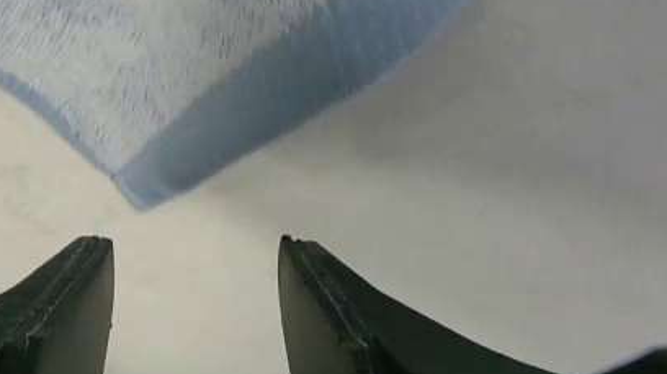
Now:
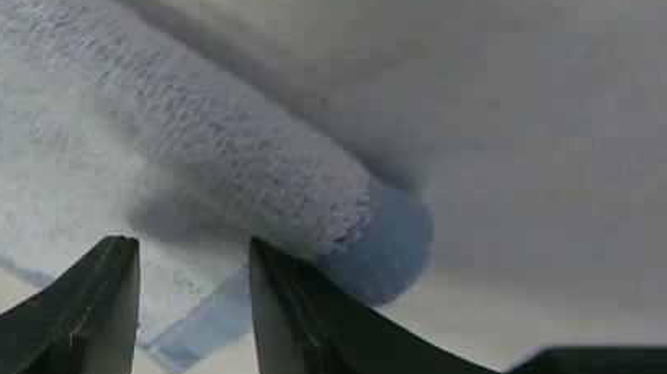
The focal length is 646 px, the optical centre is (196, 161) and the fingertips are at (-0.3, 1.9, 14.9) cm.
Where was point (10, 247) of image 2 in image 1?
out of view
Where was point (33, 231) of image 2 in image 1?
[22, 9]
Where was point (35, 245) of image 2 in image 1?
[19, 30]
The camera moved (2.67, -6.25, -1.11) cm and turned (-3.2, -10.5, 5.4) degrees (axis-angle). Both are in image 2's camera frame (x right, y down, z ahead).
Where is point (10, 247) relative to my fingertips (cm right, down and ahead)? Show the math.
In image 1: out of view, so can't triangulate
Depth ≈ 19.3 cm
Right of the camera = (x - centre x) × depth / focal length = (10 - 196) × 19.3 / 646 = -5.6 cm
Down from the camera = (y - centre y) × depth / focal length = (247 - 161) × 19.3 / 646 = 2.6 cm
From the fingertips = (right, down, depth) - fingertips = (-5.6, 2.6, 19.3) - (-0.3, 1.9, 14.9) = (-5.3, 0.7, 4.4) cm
Between the fingers? no
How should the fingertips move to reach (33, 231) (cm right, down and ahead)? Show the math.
In image 1: (22, 9)
Lens distortion: small
With the camera's turn undone = (22, 9) rotated by (3.2, 10.5, -5.4) degrees = (128, -13)
Parallax in y = -13 - 231 = -244 px
Pixels from centre = -13 - 161 = -174 px
Depth = (focal length × move down - pixels from centre × move ahead) / parallax = (646 × (-6.25) - (-174) × (-1.11)) / (-244) = (-4037.5 - 193.14) / (-244) = -4230.64 / (-244) = 17.3 cm
Right of the camera = (x - centre x) × depth / focal length = (33 - 196) × 17.3 / 646 = -4.4 cm
Down from the camera = (y - centre y) × depth / focal length = (231 - 161) × 17.3 / 646 = 1.9 cm
From the fingertips = (right, down, depth) - fingertips = (-4.4, 1.9, 17.3) - (-0.3, 1.9, 14.9) = (-4.1, 0.0, 2.4) cm
Between the fingers? no
